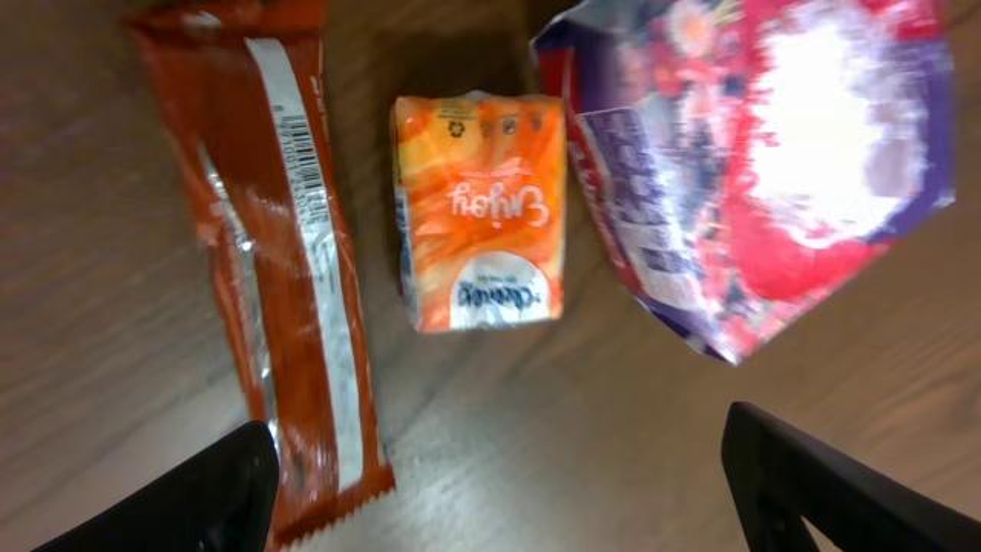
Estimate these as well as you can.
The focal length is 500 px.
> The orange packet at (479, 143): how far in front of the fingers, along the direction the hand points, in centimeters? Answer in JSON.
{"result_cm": 7.6}
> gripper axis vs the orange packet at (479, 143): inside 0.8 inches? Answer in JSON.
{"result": false}
